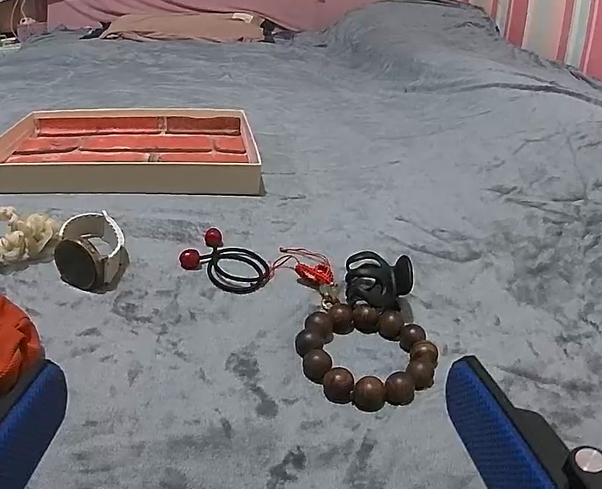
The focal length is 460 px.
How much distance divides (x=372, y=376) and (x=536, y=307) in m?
0.196

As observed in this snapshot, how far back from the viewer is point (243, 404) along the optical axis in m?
0.255

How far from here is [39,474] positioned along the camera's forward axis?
18.2 cm

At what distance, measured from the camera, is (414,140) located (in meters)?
0.695

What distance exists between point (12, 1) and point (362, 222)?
2.253 metres

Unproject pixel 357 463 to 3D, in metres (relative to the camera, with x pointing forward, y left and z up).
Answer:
(0.229, -0.033, -0.118)

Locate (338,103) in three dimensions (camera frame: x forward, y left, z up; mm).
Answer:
(911, -79, 287)

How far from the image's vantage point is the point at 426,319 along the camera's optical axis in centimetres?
35.1

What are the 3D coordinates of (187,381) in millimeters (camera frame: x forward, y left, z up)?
(263, 67, -83)

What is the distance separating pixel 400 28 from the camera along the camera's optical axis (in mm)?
1543

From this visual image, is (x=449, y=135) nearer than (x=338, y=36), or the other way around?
(x=449, y=135)

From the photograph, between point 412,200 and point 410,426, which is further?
point 412,200

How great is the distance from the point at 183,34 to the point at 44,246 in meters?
1.568

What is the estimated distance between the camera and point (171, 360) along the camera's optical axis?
10.86 inches

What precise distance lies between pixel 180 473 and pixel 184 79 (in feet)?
3.092

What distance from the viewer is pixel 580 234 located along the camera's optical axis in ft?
1.439

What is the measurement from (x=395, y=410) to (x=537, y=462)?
0.203m

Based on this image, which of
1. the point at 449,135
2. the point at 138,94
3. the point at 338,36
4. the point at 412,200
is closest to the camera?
the point at 412,200

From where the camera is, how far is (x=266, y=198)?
489mm

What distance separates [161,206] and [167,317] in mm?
165

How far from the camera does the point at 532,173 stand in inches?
21.25

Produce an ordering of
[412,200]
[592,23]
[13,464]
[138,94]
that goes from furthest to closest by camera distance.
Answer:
1. [592,23]
2. [138,94]
3. [412,200]
4. [13,464]

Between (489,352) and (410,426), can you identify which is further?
(489,352)
